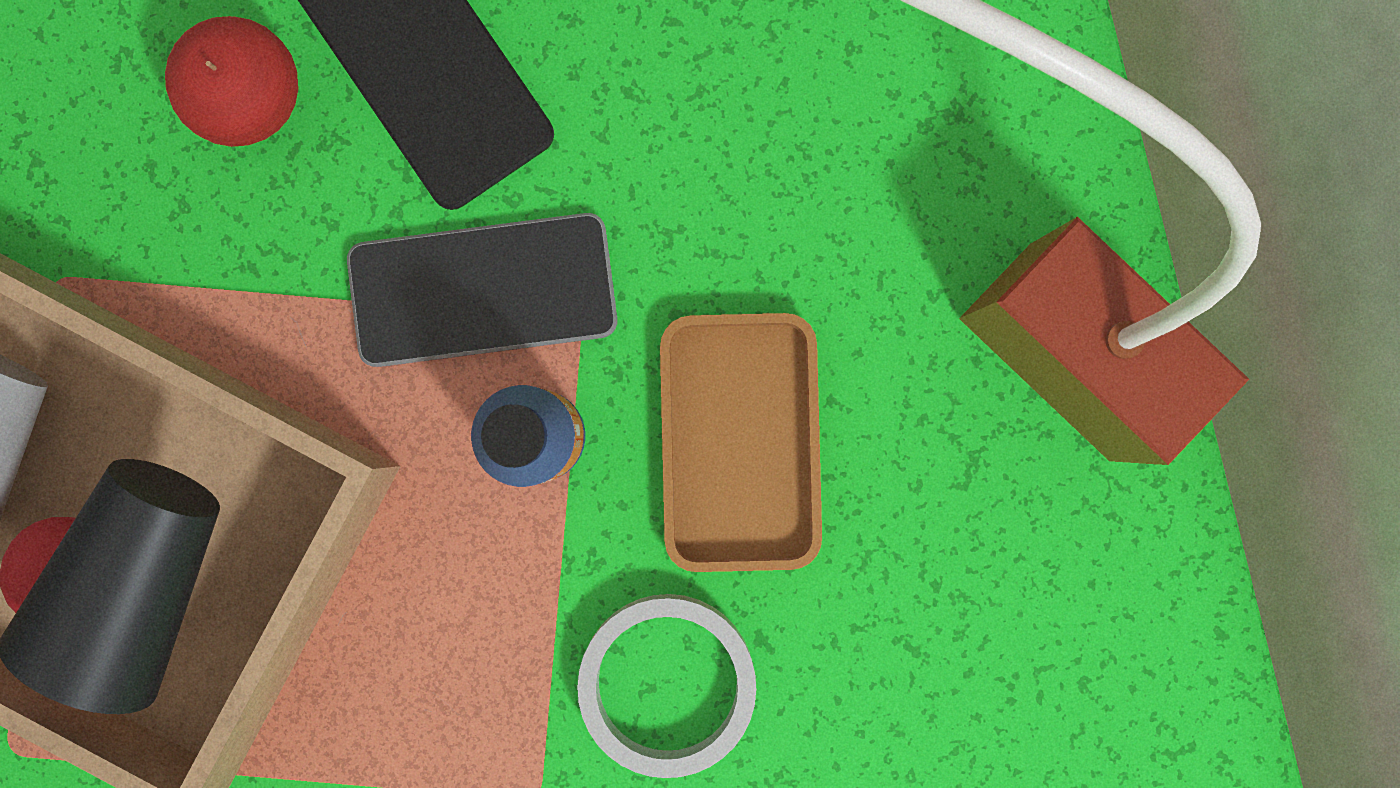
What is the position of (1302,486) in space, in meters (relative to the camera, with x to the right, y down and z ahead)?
(0.353, 0.054, 0.918)

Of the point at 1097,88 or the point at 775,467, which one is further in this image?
the point at 775,467

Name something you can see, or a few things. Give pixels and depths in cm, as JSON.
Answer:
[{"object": "tray", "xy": [740, 442], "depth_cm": 86.2}, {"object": "cup", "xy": [114, 591], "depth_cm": 73.4}]

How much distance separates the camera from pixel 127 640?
2.434ft

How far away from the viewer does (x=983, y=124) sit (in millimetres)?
870

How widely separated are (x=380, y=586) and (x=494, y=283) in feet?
0.583

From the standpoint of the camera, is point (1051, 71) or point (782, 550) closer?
point (1051, 71)

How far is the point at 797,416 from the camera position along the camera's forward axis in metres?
0.862

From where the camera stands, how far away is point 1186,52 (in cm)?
93.7

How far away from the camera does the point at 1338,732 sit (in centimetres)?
95.5

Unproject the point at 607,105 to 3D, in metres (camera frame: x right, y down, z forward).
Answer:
(-0.051, -0.160, 0.870)

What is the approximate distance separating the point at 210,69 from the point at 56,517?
248mm

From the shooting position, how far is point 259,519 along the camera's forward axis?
85.8cm

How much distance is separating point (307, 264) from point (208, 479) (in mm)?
130

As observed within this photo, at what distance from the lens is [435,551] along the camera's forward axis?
0.861 metres

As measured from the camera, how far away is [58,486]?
859mm

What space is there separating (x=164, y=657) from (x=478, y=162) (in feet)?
1.006

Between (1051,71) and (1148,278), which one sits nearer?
(1051,71)
